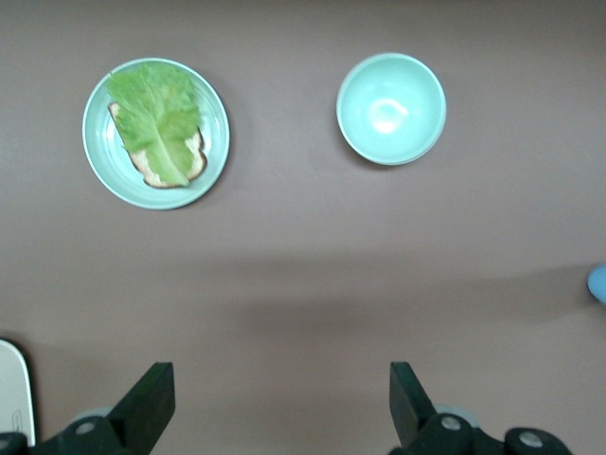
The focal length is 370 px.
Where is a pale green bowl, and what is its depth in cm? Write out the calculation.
Position in the image: (390, 100)
Edge pixels: (336, 109), (445, 109)
Span in pixels = 445 - 336 = 109 px
Real span ≈ 13.7 cm
Distance from the camera = focal length · real span / span in pixels = 370 · 13.7 / 109 = 46.5 cm
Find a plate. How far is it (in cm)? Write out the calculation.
Position in the image: (110, 161)
Edge pixels: (155, 58), (155, 209)
Span in pixels = 209 - 58 = 151 px
Real span ≈ 20.1 cm
Distance from the camera = focal length · real span / span in pixels = 370 · 20.1 / 151 = 49.3 cm
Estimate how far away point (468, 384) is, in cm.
55.7
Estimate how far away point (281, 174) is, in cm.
52.7
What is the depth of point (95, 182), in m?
0.531
